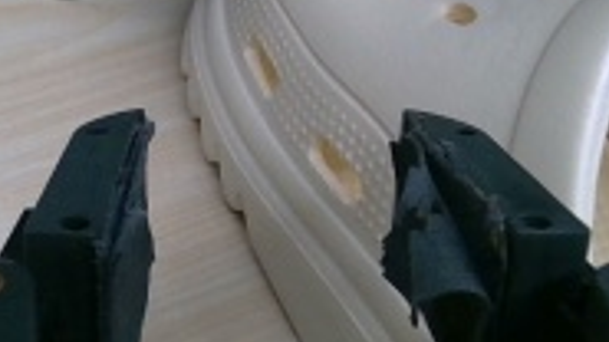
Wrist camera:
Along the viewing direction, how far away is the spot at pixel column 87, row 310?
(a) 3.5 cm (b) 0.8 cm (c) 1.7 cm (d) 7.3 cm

d

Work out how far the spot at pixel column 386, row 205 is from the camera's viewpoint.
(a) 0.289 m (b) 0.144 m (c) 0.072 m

b

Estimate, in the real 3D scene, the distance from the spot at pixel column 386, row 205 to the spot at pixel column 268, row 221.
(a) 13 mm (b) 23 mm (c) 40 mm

c

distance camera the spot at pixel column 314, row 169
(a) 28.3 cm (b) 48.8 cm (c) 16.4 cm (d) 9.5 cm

c

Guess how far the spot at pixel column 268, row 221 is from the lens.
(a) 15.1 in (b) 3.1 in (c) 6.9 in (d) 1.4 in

c

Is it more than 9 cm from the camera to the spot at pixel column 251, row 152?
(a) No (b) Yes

b

